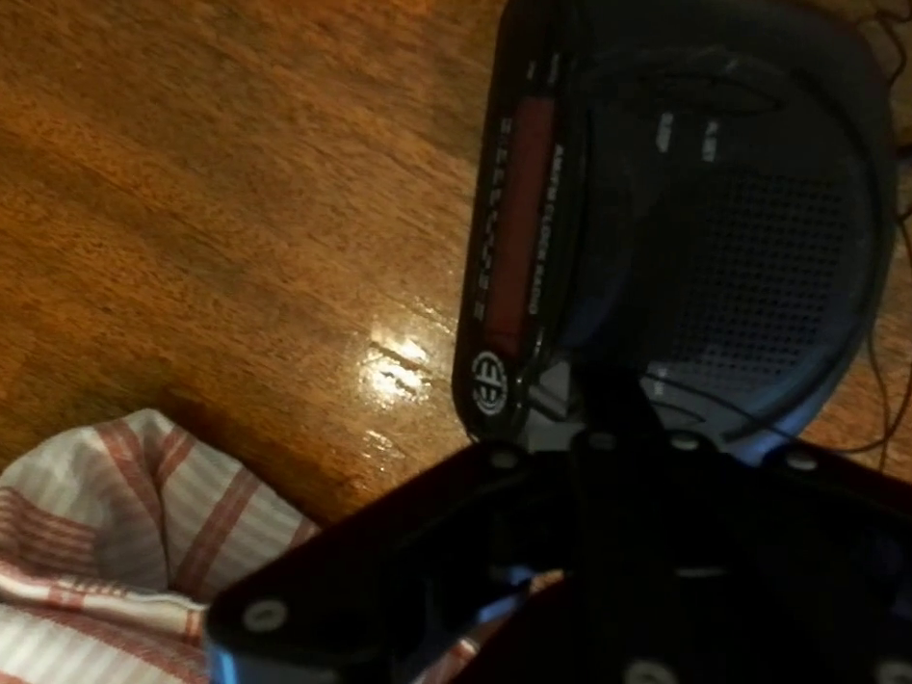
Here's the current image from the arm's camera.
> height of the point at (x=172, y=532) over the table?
~2.7 centimeters
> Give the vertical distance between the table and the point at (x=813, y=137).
~4.8 centimeters
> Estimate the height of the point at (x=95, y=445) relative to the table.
~3.7 centimeters
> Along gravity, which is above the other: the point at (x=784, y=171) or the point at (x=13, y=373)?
the point at (x=784, y=171)
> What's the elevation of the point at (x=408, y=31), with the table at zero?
~0.0 centimeters
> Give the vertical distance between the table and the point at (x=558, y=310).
~5.1 centimeters
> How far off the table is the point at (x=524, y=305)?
~4.6 centimeters
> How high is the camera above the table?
~22.4 centimeters
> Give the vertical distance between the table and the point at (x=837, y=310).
~4.7 centimeters
